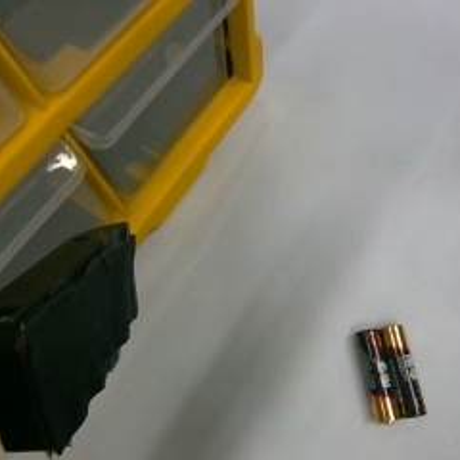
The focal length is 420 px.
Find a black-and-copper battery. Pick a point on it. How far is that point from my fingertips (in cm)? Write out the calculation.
Where the fingertips would meet: at (319, 254), depth ≈ 11.2 cm
Black-and-copper battery: at (367, 338), depth ≈ 23.0 cm
Ahead = object depth − fingertip depth = 23.0 − 11.2 = 11.8 cm
Right of the fingertips ≈ 3.8 cm
Down from the fingertips ≈ 5.4 cm
Total distance = √(ahead² + right² + down²) = √(11.8² + 3.8² + 5.4²) = 13.5 cm
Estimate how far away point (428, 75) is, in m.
0.319
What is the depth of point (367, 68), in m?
0.320
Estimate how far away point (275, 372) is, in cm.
23.5
